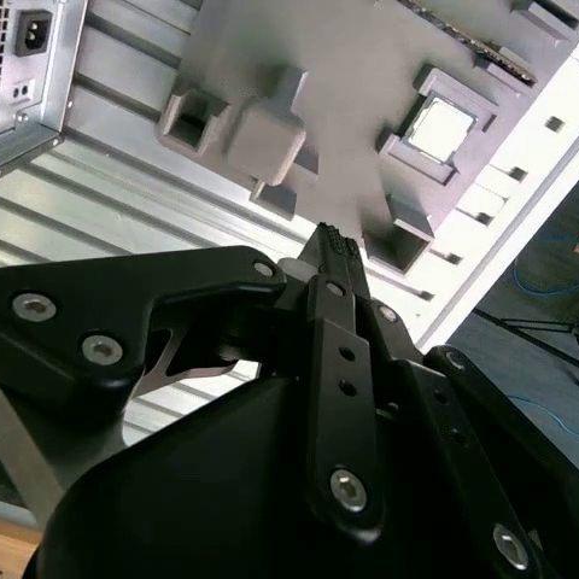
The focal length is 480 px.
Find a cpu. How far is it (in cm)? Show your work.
Pixel: (442, 127)
Edges: (416, 115), (460, 143)
Size in pixels = √((460 - 416)² + (143 - 115)²) = 52 px
True size ≈ 3.5 cm
Depth = focal length · true size / size in pixels = 480 · 3.5 / 52 = 32.3 cm
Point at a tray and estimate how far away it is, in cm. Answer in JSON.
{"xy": [357, 71], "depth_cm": 31.1}
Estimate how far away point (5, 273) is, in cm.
7.7
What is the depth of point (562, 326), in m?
1.311
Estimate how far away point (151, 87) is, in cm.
32.9
